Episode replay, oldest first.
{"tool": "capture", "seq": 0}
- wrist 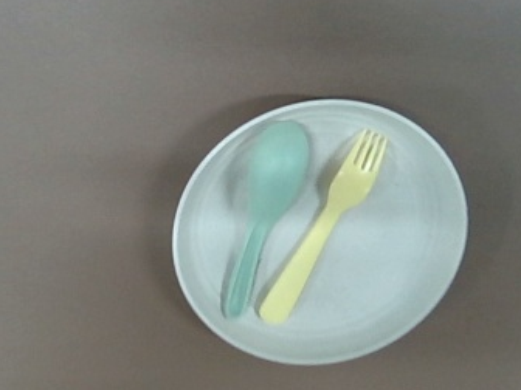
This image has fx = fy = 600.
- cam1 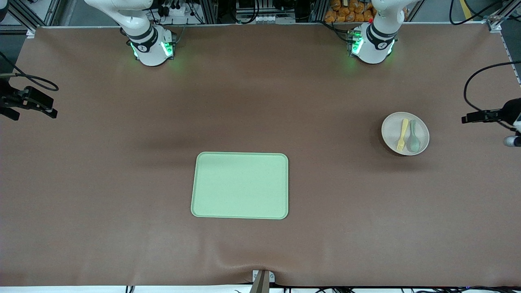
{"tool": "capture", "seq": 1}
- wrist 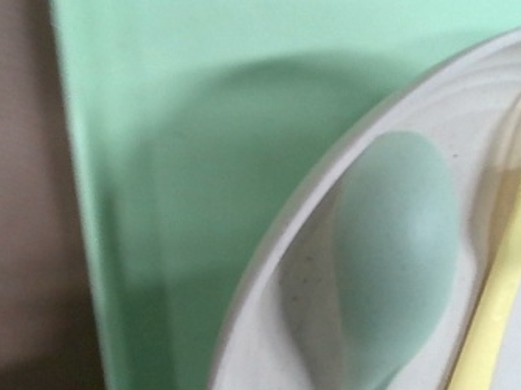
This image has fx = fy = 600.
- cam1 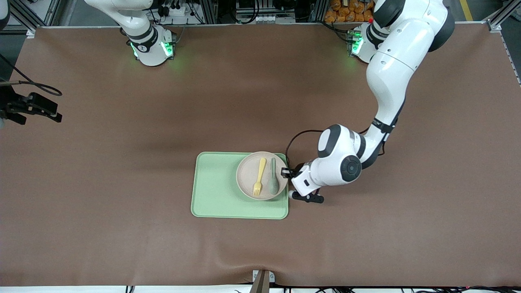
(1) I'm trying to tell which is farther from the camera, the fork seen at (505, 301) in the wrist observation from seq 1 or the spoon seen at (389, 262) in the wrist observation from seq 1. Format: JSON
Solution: {"estimate": "fork"}
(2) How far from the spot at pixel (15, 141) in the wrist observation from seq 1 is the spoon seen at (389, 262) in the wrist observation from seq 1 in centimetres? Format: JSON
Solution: {"estimate_cm": 10.5}
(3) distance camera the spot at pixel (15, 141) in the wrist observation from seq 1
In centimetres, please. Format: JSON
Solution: {"estimate_cm": 16.4}
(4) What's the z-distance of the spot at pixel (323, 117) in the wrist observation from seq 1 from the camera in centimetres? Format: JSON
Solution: {"estimate_cm": 20.1}
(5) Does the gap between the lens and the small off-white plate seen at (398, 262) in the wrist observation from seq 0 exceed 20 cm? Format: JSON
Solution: {"estimate": true}
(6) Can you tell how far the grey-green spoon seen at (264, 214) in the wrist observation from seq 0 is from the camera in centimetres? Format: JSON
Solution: {"estimate_cm": 40.5}
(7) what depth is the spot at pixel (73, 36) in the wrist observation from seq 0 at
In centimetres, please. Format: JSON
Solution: {"estimate_cm": 36.7}
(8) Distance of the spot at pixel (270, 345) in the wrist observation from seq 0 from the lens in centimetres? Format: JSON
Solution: {"estimate_cm": 44.5}
